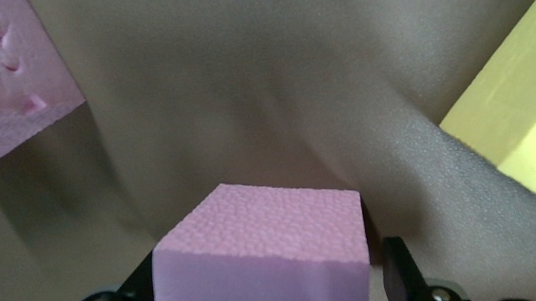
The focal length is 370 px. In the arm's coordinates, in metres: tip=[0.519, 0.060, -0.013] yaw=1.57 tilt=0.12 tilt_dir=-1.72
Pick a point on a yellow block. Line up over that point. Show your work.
Yellow block: pixel (533, 111)
Spot straight below the gripper: (282, 244)
Gap right in the image ≈ 0.075 m
Gap up in the image ≈ 0.065 m
Image right, in the arm's axes = (cos(yaw), sin(yaw)) = (cos(1.57), sin(1.57)) = (0.001, 1.000)
Image up, in the arm's axes = (-sin(yaw), cos(yaw)) = (-1.000, 0.001)
Move = gap right × image right + gap up × image up = 0.075 × (0.001, 1.000) + 0.065 × (-1.000, 0.001) = (-0.065, 0.075) m
Goal = tip + move = (0.519, 0.060) + (-0.065, 0.075) = (0.454, 0.135) m
Distance to move = √((-0.065)² + 0.075²) = 0.099 m
Already lined up (within 0.02 m)? 0.099 ≥ 0.02, so no
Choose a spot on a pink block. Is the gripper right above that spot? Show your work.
Pink block: pixel (267, 261)
Spot straight below the gripper: (282, 244)
Gap right in the image ≈ 0.009 m (as if seen from straight overhead; perspective puts the point's pixel left of the landing spot)
Gap up in the image ≈ 0.028 m (as if seen from straight overhead; perspective puts the point's pixel below the landing spot)
Image right, in the arm's axes = (cos(yaw), sin(yaw)) = (cos(1.57), sin(1.57)) = (0.001, 1.000)
Image up, in the arm's axes = (-sin(yaw), cos(yaw)) = (-1.000, 0.001)
Move = gap right × image right + gap up × image up = 0.009 × (0.001, 1.000) + 0.028 × (-1.000, 0.001) = (-0.028, 0.009) m
Goal = tip + move = (0.519, 0.060) + (-0.028, 0.009) = (0.491, 0.069) m
Distance to move = √((-0.028)² + 0.009²) = 0.029 m
Lined up (within 0.02 m)? 0.029 ≥ 0.02, so no
